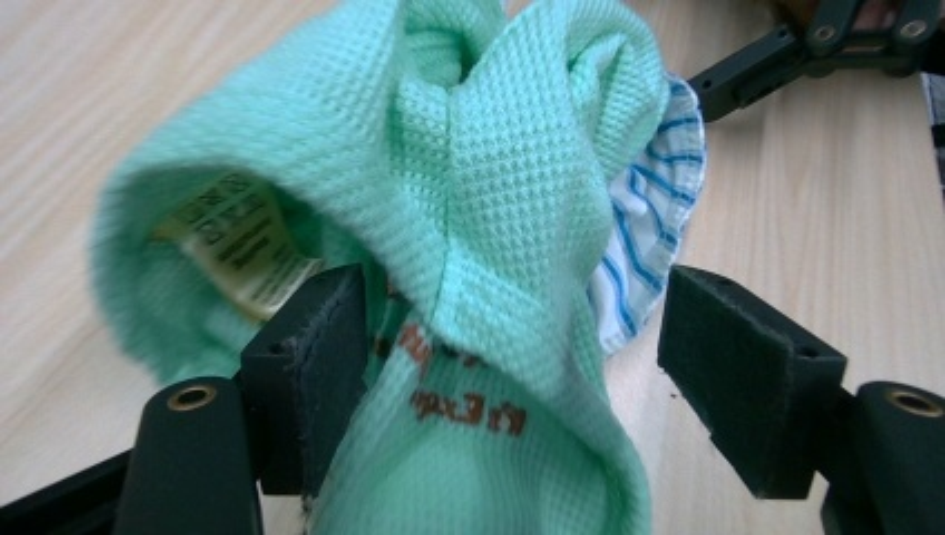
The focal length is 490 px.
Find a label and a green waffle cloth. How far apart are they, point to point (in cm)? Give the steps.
Label: at (241, 239), depth ≈ 10.7 cm
Green waffle cloth: at (491, 201), depth ≈ 9.7 cm
Offset across the image ≈ 5.6 cm
Depth offset = 10.7 − 9.7 = 1.0 cm
Distance = √(offset across the image² + depth offset²) = √(5.6² + 1.0²) = 5.7 cm
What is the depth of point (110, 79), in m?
0.159
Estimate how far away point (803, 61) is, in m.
0.164
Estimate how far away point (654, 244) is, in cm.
15.3
